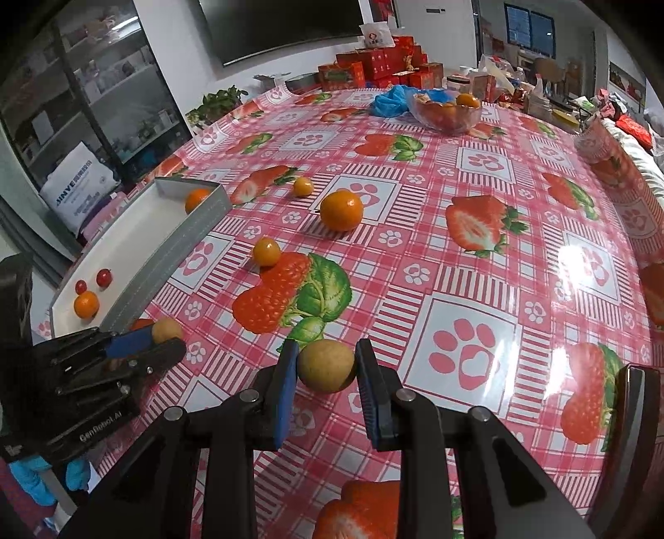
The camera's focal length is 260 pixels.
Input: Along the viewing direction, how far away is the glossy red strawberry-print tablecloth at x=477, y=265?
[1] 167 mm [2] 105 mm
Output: 1
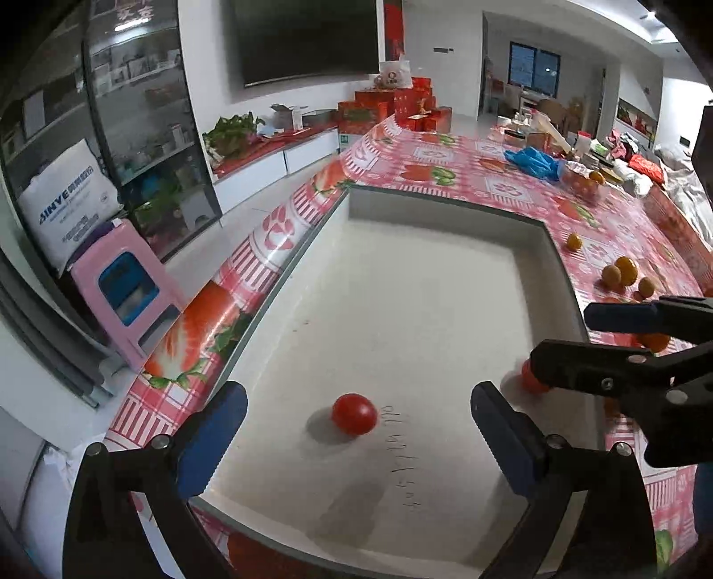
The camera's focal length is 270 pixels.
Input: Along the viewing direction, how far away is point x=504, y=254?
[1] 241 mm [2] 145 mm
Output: 1
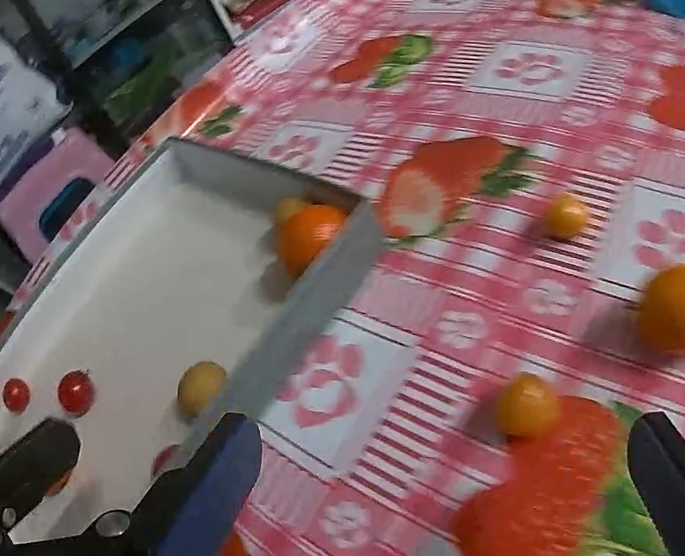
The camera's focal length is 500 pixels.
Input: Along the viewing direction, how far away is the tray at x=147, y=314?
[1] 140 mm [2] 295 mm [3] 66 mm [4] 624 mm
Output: 2
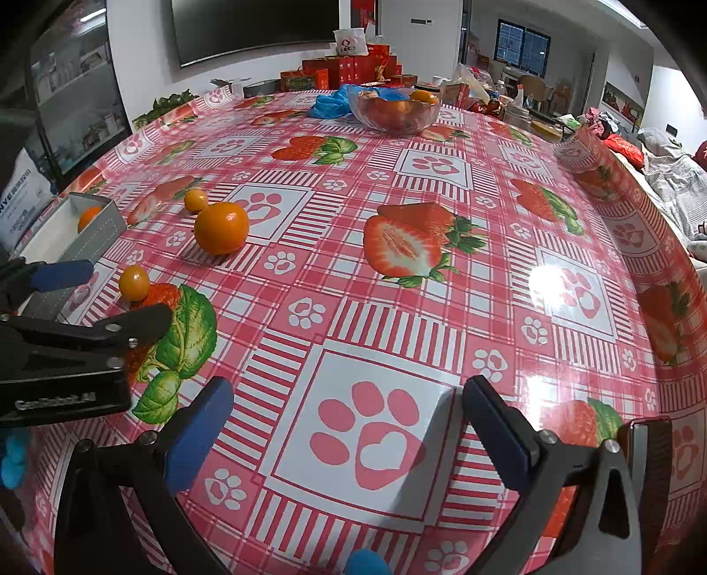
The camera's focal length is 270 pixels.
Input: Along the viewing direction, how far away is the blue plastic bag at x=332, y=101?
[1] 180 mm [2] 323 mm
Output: 2
